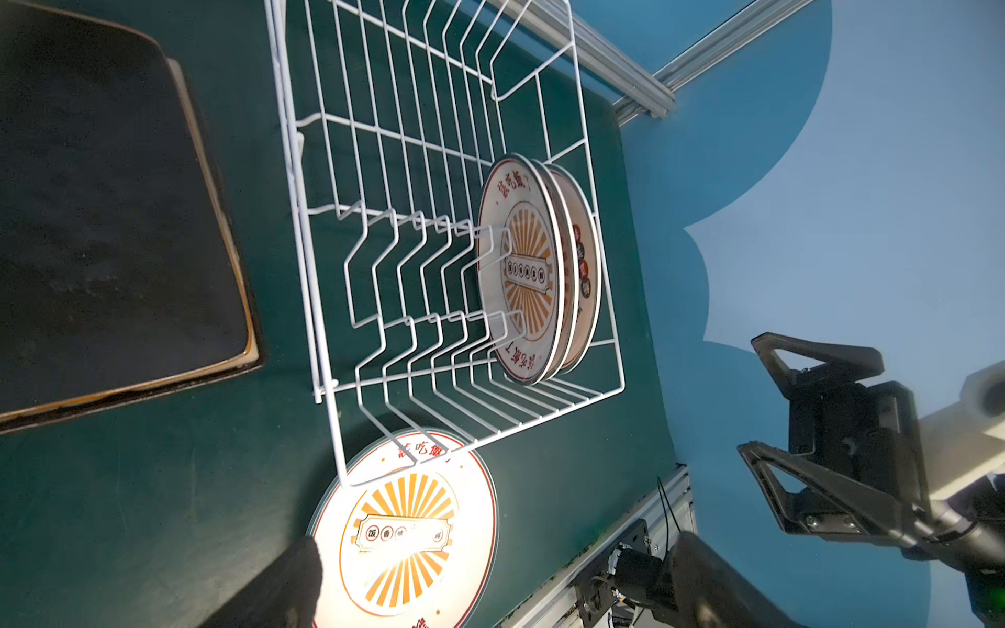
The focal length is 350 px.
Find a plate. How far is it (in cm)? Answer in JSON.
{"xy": [521, 282], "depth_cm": 35.1}
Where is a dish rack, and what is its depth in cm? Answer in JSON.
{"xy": [416, 88], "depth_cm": 38.1}
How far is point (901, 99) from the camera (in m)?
0.48
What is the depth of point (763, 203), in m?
0.60
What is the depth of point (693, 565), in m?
0.08
